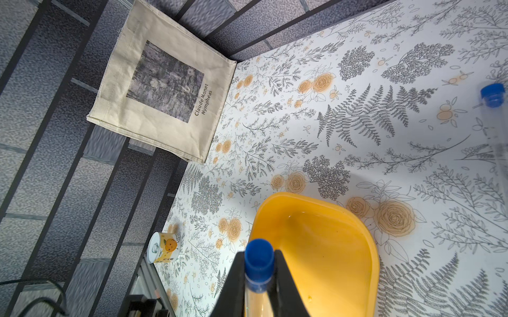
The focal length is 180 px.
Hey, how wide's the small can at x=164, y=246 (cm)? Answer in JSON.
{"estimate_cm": 8.5}
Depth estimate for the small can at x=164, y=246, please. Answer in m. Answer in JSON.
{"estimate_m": 0.478}
